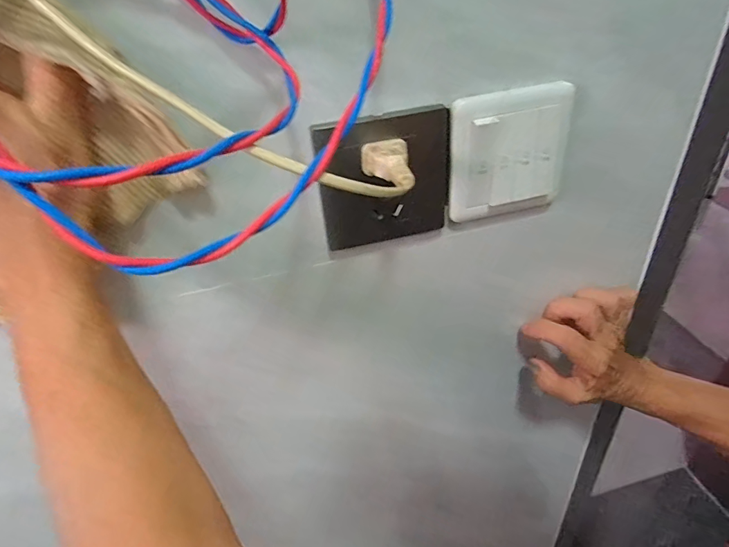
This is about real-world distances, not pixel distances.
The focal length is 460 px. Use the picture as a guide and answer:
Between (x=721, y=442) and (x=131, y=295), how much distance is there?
0.50m

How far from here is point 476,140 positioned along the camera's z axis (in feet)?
0.96

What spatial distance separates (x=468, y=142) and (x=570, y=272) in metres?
0.17

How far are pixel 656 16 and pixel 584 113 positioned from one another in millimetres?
70

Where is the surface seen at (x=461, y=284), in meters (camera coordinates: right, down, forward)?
(0.081, 0.009, 0.379)

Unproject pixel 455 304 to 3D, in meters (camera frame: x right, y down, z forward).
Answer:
(0.078, 0.027, 0.393)

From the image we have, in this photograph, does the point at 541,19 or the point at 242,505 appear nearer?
the point at 541,19

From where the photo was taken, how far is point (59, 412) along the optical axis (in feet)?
0.64

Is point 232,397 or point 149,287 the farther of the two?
point 232,397

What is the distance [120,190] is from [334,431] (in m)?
0.30

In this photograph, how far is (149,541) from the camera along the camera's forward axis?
18.4 cm

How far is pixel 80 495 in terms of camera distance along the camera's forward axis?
0.18 m

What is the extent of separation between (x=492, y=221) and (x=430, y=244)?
4.9 centimetres

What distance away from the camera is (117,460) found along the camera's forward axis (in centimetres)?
19.2

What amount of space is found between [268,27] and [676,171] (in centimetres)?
33.3

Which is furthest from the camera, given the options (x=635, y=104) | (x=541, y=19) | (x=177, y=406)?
(x=177, y=406)

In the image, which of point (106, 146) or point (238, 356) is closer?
point (106, 146)

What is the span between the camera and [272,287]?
329mm

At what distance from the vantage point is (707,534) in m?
1.15

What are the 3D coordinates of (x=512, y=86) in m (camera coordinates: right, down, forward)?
(0.094, -0.119, 0.290)

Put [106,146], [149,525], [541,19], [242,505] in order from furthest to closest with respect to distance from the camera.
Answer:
[242,505], [541,19], [106,146], [149,525]

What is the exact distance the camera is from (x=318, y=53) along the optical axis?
0.831ft

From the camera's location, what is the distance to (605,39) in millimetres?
293
